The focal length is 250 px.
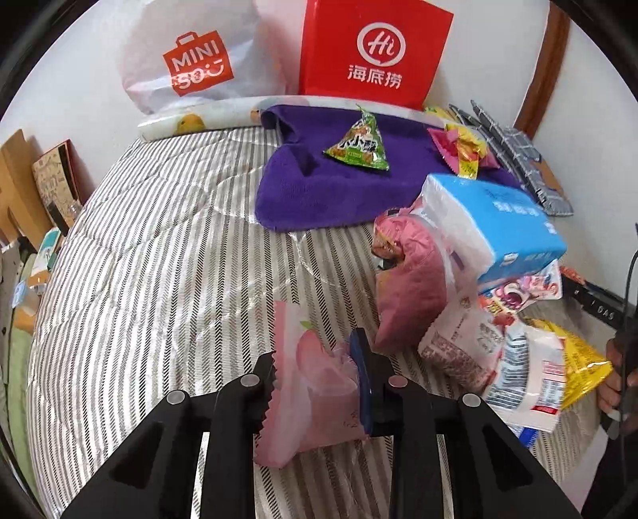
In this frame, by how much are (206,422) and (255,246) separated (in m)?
0.12

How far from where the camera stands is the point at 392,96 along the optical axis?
0.34 m

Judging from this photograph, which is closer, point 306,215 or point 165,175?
point 306,215

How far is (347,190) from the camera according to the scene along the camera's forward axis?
0.548ft

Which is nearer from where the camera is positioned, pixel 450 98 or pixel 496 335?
pixel 496 335

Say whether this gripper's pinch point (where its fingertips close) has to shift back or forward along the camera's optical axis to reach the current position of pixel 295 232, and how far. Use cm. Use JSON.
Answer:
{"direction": "forward", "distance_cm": 4.8}

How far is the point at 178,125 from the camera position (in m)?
0.25

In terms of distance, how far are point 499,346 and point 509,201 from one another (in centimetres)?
12.5

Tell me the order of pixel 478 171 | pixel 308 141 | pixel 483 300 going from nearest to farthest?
1. pixel 483 300
2. pixel 308 141
3. pixel 478 171

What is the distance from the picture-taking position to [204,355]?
116 mm

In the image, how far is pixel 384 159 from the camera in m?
0.24

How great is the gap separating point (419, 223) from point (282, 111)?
0.820 feet

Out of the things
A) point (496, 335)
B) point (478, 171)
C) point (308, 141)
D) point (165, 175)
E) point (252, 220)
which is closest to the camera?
point (496, 335)

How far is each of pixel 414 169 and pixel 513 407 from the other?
269 millimetres

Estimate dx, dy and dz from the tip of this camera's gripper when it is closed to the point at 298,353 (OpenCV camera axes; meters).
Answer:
(-0.010, -0.001, -0.036)

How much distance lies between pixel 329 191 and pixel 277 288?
76 mm

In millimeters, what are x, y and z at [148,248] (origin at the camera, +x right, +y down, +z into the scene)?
(-135, -17, 153)

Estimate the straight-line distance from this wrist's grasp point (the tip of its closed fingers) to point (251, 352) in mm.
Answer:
40

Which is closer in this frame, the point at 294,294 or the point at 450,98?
the point at 294,294

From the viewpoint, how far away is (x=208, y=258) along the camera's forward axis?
15.5cm

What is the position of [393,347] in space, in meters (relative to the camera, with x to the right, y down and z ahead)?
(0.039, 0.043, 0.128)

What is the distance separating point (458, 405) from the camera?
6.3 centimetres

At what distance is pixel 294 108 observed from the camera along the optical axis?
0.912 feet

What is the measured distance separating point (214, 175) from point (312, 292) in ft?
0.54

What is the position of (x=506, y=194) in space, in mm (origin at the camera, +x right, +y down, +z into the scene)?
(160, -67, 164)

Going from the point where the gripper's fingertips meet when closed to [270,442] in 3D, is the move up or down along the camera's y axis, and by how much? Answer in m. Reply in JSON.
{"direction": "down", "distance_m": 0.021}

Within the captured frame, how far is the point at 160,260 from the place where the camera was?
149 millimetres
